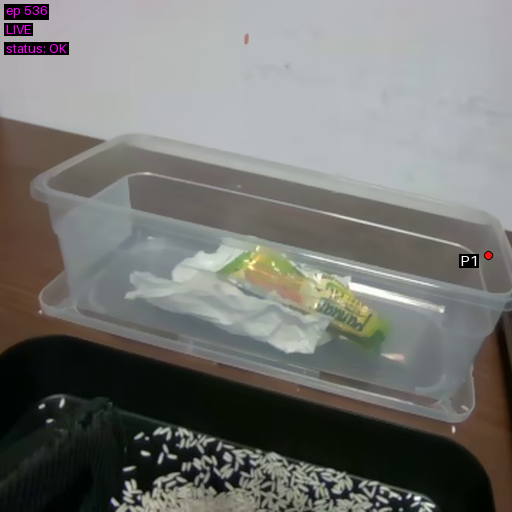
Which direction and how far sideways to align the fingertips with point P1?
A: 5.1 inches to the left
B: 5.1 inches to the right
B: 5.1 inches to the right

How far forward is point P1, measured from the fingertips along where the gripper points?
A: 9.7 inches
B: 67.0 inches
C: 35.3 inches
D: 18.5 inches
A: 9.7 inches

